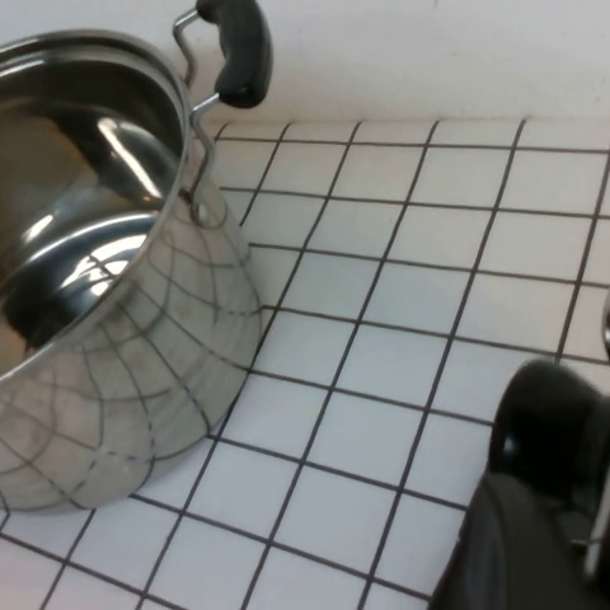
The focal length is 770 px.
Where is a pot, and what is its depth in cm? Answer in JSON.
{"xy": [57, 305], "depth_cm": 47.0}
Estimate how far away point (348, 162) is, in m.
0.468
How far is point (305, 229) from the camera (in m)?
0.450
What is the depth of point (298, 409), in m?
0.384
